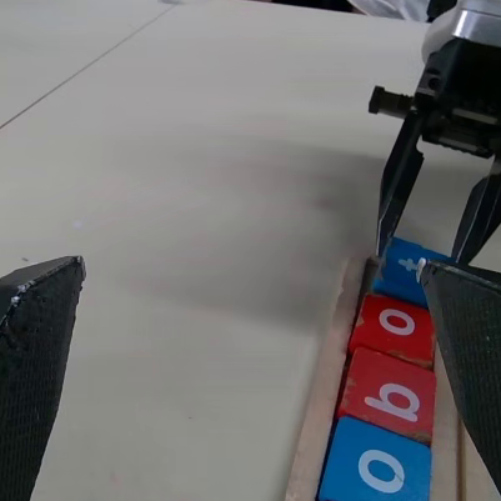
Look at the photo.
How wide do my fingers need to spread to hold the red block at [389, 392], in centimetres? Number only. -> 3.2
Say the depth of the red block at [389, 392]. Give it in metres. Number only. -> 0.179
